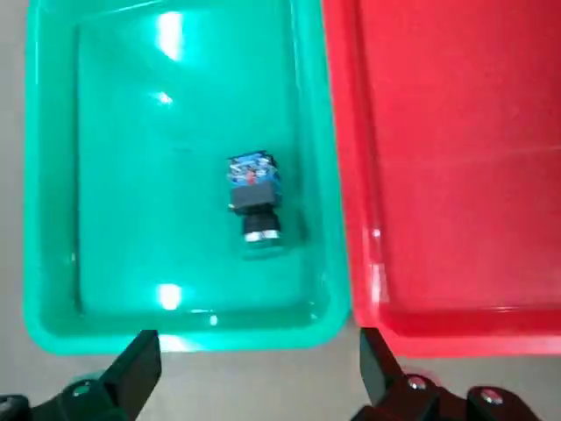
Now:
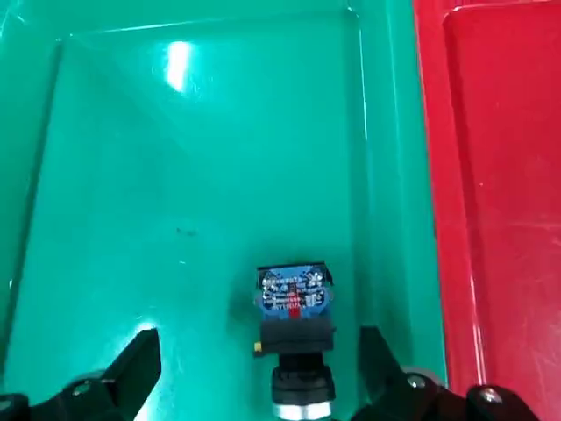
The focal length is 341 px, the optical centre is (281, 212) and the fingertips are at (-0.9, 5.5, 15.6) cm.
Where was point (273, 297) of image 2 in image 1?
[237, 175]
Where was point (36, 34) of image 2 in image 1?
[59, 21]
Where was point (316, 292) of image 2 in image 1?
[262, 168]
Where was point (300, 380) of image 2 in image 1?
[258, 218]
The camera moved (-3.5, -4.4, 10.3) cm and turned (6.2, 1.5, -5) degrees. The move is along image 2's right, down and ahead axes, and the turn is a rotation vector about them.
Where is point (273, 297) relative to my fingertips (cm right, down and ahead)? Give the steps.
Same point in image 1: (237, 175)
Lens distortion: small
Without the rotation = (237, 175) rotated by (-6.2, -1.5, 5) degrees = (230, 208)
Parallax in y = 208 - 297 = -89 px
Pixels from centre = 208 - 212 = -4 px
Depth = (focal length * move down - pixels from centre * move ahead) / parallax = (341 * (-4.4) - (-4) * 10.3) / (-89) = (-1500.4 - (-41.2)) / (-89) = -1459.2 / (-89) = 16.4 cm
Right of the camera = (x - centre x) * depth / focal length = (273 - 281) * 16.4 / 341 = -0.4 cm
Down from the camera = (y - centre y) * depth / focal length = (297 - 212) * 16.4 / 341 = 4.1 cm
Offset = (right, down, depth) - fingertips = (-0.4, 4.1, 16.4) - (-0.9, 5.5, 15.6) = (0.5, -1.4, 0.8) cm
Between the fingers? maybe
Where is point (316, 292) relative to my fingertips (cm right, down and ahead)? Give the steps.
Same point in image 1: (262, 168)
Lens distortion: small
Without the rotation = (262, 168) rotated by (-6.2, -1.5, 5) degrees = (256, 203)
Parallax in y = 203 - 292 = -89 px
Pixels from centre = 203 - 212 = -9 px
Depth = (focal length * move down - pixels from centre * move ahead) / parallax = (341 * (-4.4) - (-9) * 10.3) / (-89) = (-1500.4 - (-92.7)) / (-89) = -1407.7 / (-89) = 15.8 cm
Right of the camera = (x - centre x) * depth / focal length = (316 - 281) * 15.8 / 341 = 1.6 cm
Down from the camera = (y - centre y) * depth / focal length = (292 - 212) * 15.8 / 341 = 3.7 cm
Offset = (right, down, depth) - fingertips = (1.6, 3.7, 15.8) - (-0.9, 5.5, 15.6) = (2.5, -1.8, 0.2) cm
Between the fingers? maybe
